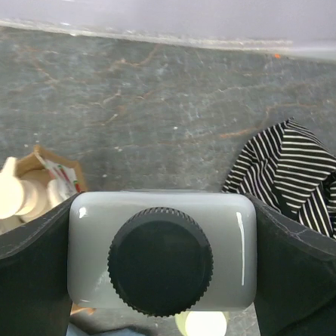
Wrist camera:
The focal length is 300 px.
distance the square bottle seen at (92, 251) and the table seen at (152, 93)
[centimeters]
46.0

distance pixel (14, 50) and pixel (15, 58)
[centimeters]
1.7

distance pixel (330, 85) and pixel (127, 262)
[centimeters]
58.0

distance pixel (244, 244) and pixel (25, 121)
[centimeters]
51.9

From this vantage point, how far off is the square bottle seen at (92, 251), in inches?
4.4

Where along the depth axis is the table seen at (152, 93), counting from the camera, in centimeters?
53.9

